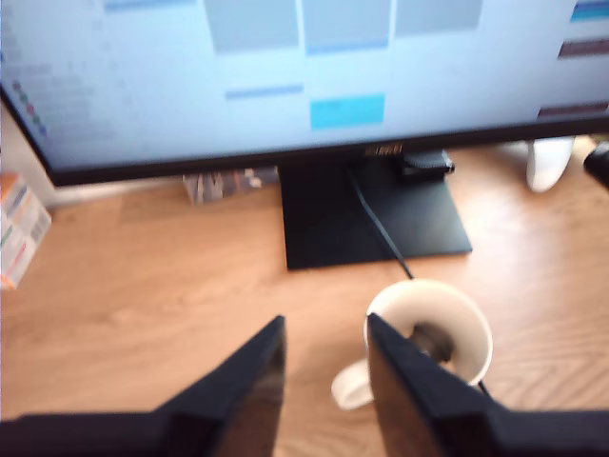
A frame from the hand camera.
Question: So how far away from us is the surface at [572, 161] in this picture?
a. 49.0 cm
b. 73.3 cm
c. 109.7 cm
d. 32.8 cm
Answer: a. 49.0 cm

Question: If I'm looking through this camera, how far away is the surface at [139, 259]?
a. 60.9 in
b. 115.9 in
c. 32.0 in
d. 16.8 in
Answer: d. 16.8 in

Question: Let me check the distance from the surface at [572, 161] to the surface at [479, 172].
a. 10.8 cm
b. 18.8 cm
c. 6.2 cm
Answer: a. 10.8 cm

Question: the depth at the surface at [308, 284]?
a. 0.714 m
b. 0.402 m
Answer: b. 0.402 m

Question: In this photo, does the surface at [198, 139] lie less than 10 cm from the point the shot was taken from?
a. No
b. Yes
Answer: a. No

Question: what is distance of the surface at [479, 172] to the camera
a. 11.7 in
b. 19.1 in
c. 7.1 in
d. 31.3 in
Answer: b. 19.1 in

